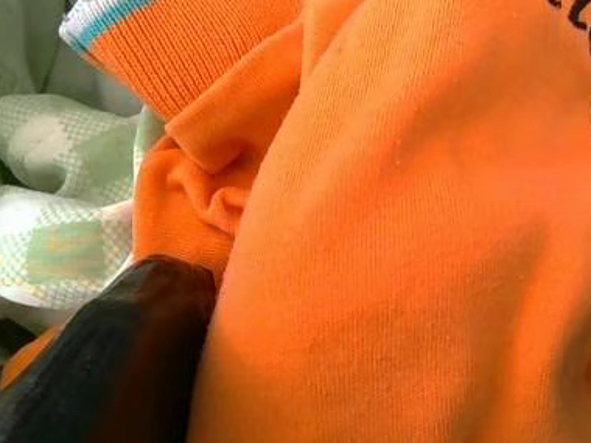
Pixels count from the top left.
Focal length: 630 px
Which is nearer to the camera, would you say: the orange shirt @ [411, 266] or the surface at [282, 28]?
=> the orange shirt @ [411, 266]
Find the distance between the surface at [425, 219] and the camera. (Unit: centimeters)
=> 7.7 cm
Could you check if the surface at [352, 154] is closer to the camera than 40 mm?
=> nope
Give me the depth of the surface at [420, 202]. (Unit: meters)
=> 0.078 m
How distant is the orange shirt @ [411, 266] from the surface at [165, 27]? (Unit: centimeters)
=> 5.4 cm
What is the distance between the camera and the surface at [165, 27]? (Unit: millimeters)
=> 100 mm
